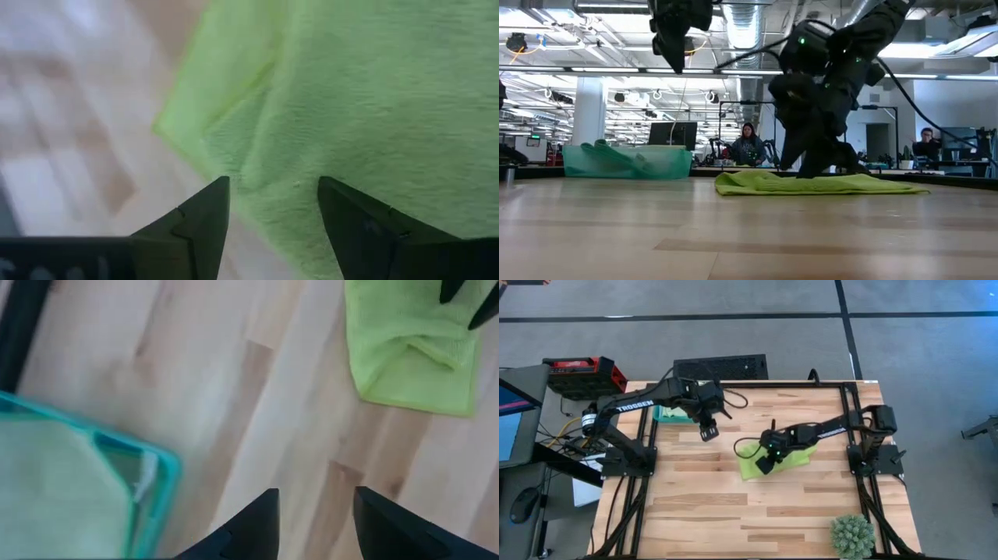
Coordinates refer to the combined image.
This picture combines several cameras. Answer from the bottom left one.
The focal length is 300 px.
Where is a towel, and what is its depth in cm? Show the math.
Position in the image: (414, 358)
Opposite edges: (348, 348), (477, 348)
Size in the image = 477 − 348 = 129 px
True size ≈ 13.7 cm
Distance from the camera = focal length × true size / size in the image = 300 × 13.7 / 129 = 31.9 cm
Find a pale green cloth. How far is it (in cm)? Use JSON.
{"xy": [45, 487], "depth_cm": 28.5}
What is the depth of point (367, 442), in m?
0.312
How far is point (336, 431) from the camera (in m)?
0.310
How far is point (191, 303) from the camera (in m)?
0.295
